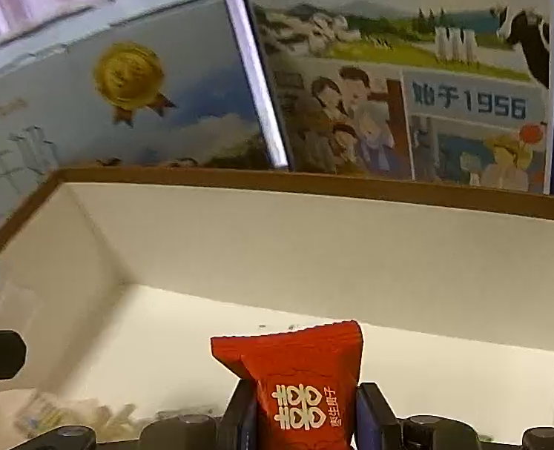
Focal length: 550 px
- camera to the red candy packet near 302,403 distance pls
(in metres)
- 0.13 m
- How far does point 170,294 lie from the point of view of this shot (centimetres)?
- 42 cm
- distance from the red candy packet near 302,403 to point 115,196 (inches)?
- 11 in
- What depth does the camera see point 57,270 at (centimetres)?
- 38 cm
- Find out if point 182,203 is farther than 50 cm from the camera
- no
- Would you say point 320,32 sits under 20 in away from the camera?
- yes
